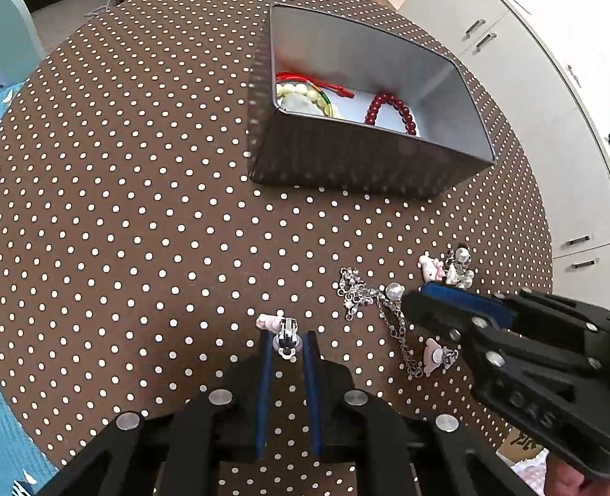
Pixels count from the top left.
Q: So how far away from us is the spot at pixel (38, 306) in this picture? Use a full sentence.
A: In camera coordinates, the spot at pixel (38, 306) has a depth of 135 mm.
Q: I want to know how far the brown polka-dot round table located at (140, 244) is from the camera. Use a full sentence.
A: The distance between the lens and the brown polka-dot round table located at (140, 244) is 169 mm.
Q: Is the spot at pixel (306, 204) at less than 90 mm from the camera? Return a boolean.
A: false
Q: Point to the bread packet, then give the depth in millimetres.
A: The camera can't see the bread packet from here.
